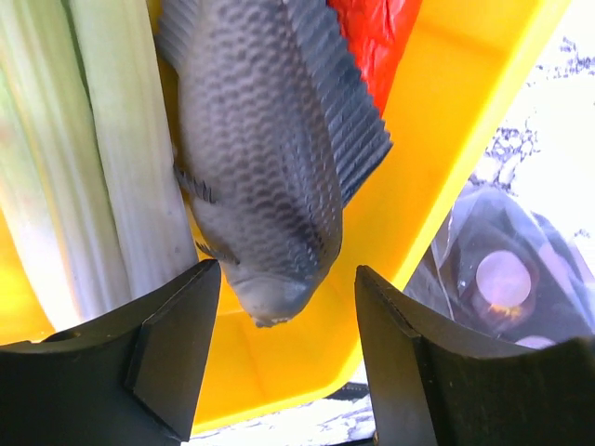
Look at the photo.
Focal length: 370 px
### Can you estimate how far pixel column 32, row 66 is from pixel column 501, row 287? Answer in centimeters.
20.5 cm

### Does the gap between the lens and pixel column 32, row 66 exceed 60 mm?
Yes

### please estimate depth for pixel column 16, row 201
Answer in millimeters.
109 mm

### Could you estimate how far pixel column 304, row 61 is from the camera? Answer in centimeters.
10.3 cm

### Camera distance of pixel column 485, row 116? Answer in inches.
4.3 in

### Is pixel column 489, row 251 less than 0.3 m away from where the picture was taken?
Yes

